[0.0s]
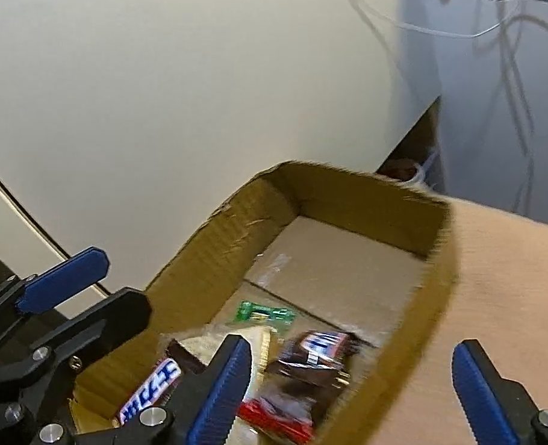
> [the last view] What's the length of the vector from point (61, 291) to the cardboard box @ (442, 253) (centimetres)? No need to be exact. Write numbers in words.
Twenty-one centimetres.
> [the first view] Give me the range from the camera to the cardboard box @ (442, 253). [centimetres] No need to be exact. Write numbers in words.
Eighteen centimetres.
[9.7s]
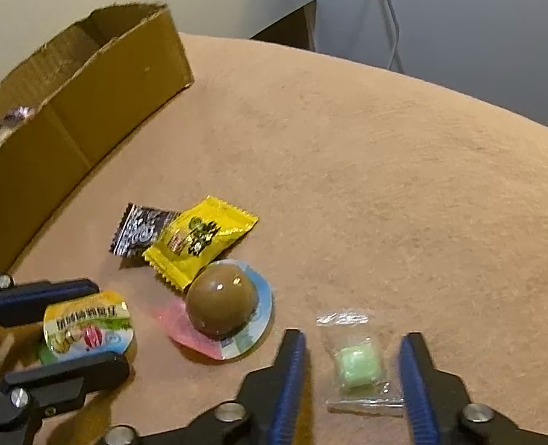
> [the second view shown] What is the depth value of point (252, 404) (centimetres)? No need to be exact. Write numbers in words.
Eight centimetres.
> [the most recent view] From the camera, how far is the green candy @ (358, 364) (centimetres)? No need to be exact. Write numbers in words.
Eleven centimetres.
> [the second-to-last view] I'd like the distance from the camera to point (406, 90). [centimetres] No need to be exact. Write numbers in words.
Fifty-six centimetres.
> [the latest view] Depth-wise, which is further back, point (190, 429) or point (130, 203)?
Point (130, 203).
